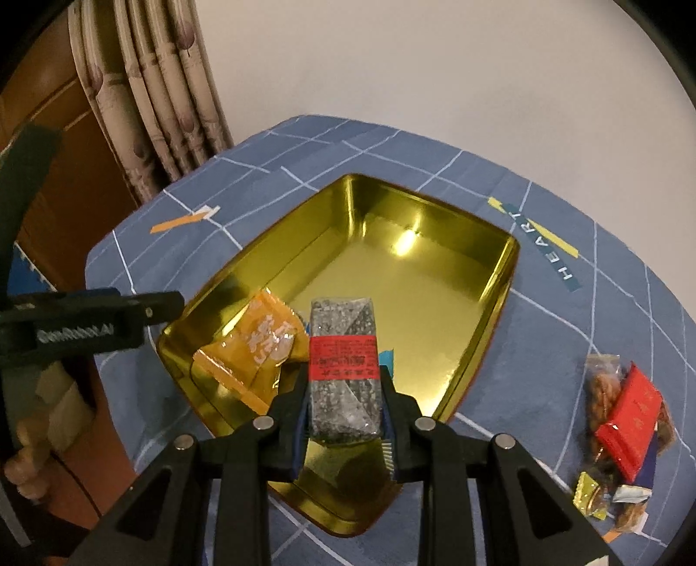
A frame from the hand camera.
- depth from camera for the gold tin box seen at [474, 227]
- about 7.9 in
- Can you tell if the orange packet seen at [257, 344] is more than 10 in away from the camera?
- no
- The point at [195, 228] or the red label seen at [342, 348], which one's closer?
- the red label seen at [342, 348]
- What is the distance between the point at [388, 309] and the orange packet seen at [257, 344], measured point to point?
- about 4.1 in
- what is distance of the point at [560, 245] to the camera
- about 9.4 in
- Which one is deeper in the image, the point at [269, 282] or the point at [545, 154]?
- the point at [545, 154]
